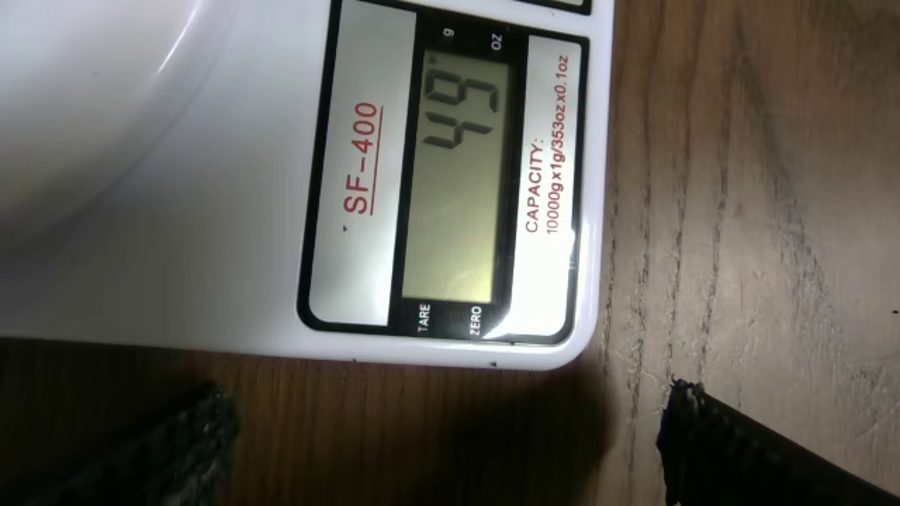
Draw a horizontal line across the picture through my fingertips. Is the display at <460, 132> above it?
Yes.
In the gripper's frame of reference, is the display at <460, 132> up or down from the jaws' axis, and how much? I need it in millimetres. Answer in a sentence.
The TCP, moving up or down in the gripper's frame to center on the display at <460, 132>, needs to go 53 millimetres up.
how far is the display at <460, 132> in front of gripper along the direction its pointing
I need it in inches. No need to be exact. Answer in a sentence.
Along the gripper's pointing direction, the display at <460, 132> lies ahead of the fingertips by 1 inch.
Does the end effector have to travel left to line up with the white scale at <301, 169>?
yes
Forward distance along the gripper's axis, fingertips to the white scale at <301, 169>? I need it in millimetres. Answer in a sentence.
For the fingertips to be even with the white scale at <301, 169>, the arm must advance 17 millimetres.
